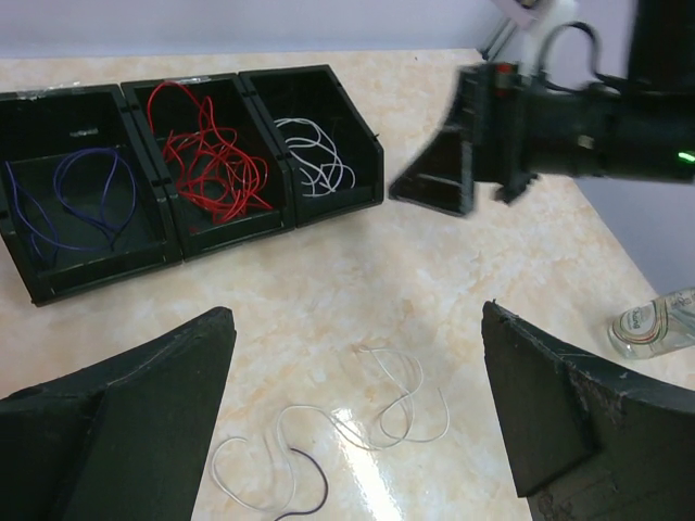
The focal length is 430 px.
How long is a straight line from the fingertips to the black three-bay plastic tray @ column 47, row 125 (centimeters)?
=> 41.1 cm
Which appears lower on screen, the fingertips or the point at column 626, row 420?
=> the point at column 626, row 420
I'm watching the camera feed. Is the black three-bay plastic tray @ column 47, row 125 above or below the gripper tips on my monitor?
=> above
